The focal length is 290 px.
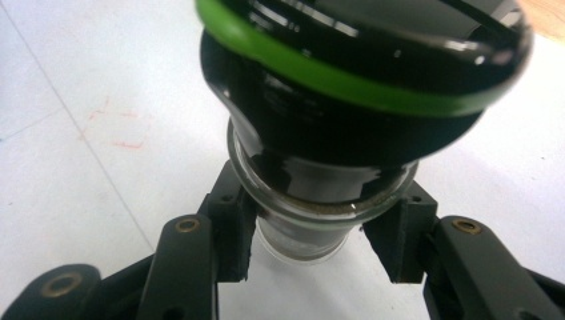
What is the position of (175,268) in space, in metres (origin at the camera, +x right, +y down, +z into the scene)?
(-0.020, 0.020, 0.054)

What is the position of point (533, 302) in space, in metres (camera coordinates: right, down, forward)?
(0.042, 0.023, 0.048)

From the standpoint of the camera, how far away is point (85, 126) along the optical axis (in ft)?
0.614

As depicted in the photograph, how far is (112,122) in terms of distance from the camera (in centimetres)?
18.8

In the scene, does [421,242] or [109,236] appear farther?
[109,236]

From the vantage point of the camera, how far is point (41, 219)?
0.521ft

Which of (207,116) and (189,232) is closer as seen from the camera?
(189,232)

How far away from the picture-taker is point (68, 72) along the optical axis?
0.209 m

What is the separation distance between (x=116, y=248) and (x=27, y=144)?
9.8 centimetres

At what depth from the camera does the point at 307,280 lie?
14.2 cm

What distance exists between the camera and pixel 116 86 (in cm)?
20.2

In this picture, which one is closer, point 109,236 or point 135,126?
point 109,236

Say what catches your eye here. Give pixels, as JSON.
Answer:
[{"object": "glass jar", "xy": [303, 226]}, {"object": "green-ringed black lid", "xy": [360, 74]}]

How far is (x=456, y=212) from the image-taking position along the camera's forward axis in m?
0.156

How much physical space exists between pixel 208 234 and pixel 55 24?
0.889ft

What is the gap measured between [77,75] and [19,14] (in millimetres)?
99

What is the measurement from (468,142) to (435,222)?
0.425 ft

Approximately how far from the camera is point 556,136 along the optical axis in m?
0.175
